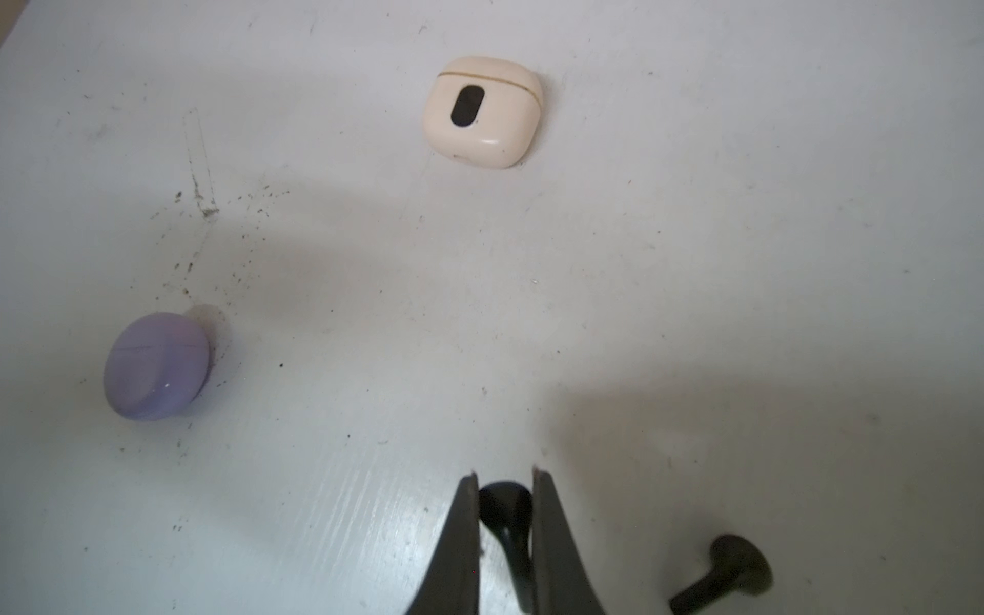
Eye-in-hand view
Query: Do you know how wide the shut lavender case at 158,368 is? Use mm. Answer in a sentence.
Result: A grasp on the shut lavender case at 158,368 requires a jaw opening of about 47 mm.
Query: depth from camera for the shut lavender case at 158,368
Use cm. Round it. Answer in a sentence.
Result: The shut lavender case at 158,368 sits 16 cm from the camera.
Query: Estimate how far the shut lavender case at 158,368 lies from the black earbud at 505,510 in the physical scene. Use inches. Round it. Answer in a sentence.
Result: The actual distance between the black earbud at 505,510 and the shut lavender case at 158,368 is close to 7 in.
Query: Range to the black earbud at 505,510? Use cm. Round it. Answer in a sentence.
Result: The distance from the camera to the black earbud at 505,510 is 9 cm.
